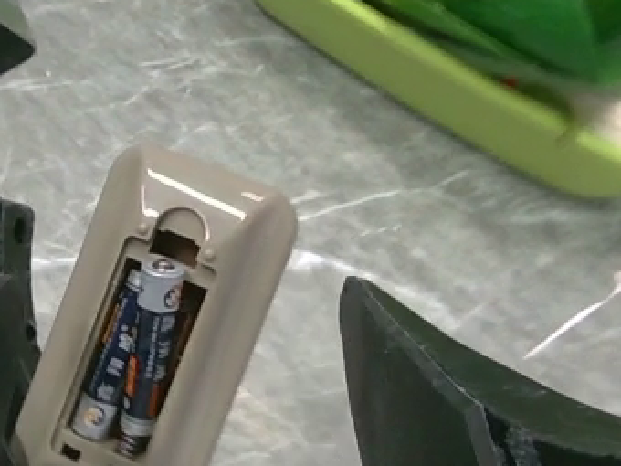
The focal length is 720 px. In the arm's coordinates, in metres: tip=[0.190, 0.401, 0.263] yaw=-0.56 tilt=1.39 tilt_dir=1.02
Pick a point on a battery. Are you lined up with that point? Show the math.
Battery: pixel (163, 275)
Spot straight below the gripper: (183, 331)
Error right in the image ≈ -0.005 m
Error up in the image ≈ 0.011 m
Image right, in the arm's axes = (cos(yaw), sin(yaw)) = (cos(-0.56), sin(-0.56)) = (0.847, -0.531)
Image up, in the arm's axes = (-sin(yaw), cos(yaw)) = (0.531, 0.847)
Move = error right * image right + error up * image up = -0.005 * (0.847, -0.531) + 0.011 * (0.531, 0.847) = (0.002, 0.012) m
Target = tip + move = (0.190, 0.401) + (0.002, 0.012) = (0.192, 0.413) m
Length of the move = sqrt(0.002^2 + 0.012^2) = 0.012 m
Lined up (within 0.02 m)? 0.012 < 0.02, so yes
